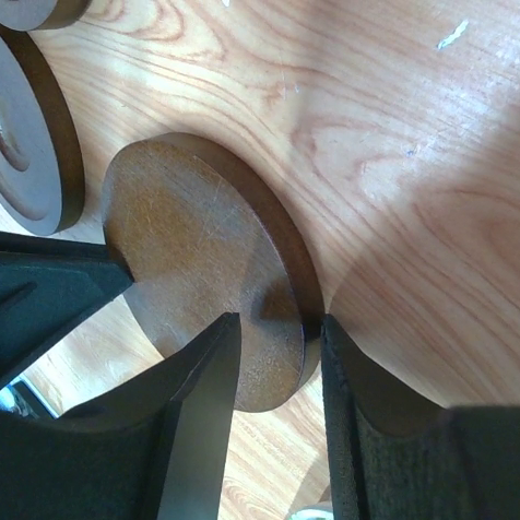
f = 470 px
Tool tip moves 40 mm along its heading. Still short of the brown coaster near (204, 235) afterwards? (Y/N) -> N.
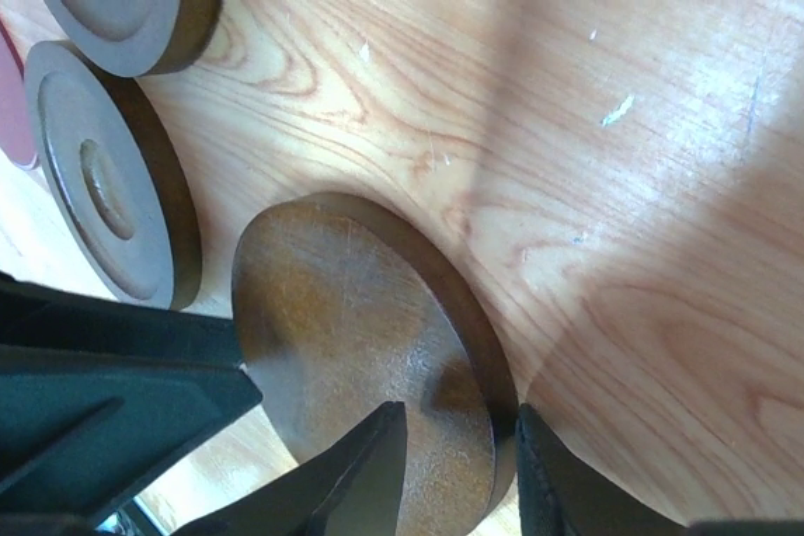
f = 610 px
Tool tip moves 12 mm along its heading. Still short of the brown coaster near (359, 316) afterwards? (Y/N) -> Y.
